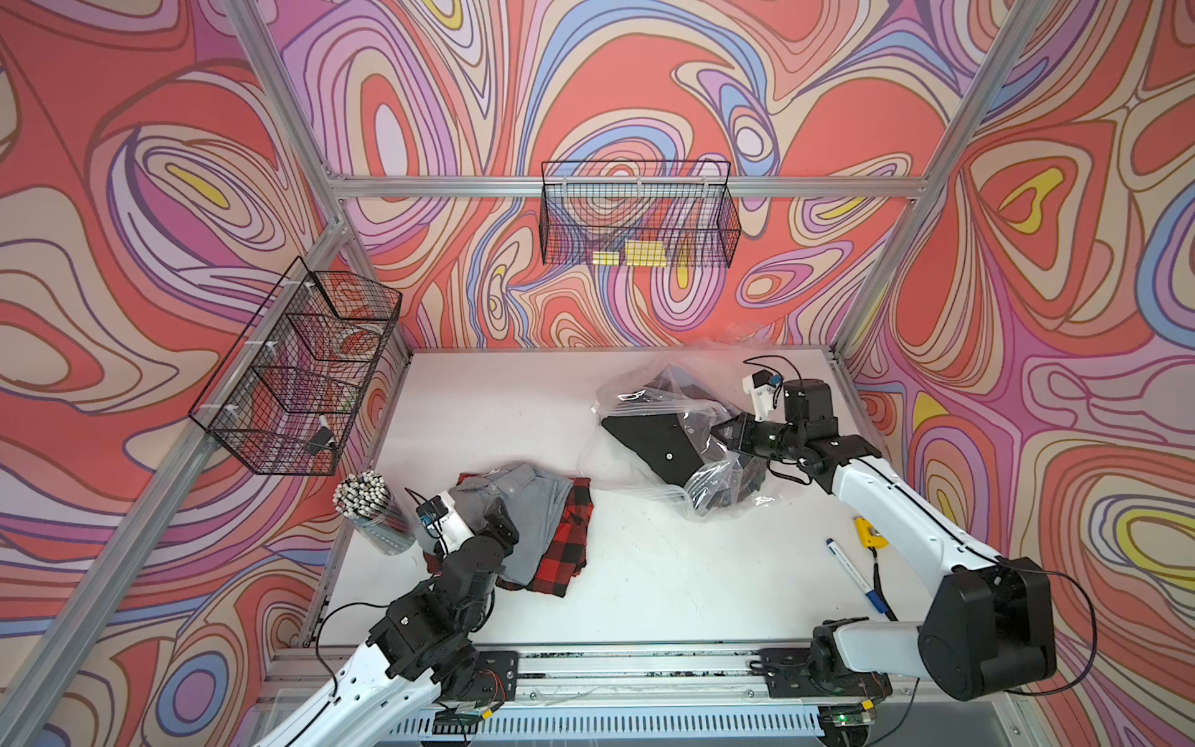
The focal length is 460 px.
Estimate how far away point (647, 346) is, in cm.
126.8
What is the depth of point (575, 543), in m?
0.86
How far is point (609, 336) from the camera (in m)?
1.25
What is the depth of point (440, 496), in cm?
66.9
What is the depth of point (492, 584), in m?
0.59
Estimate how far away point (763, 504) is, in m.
0.94
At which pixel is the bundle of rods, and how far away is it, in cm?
(363, 499), 75.0 cm
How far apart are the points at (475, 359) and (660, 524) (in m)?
0.69
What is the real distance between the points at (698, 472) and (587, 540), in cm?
27.0
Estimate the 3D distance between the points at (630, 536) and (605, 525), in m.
0.05
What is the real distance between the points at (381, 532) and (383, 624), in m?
0.30
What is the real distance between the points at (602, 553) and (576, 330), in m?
0.60
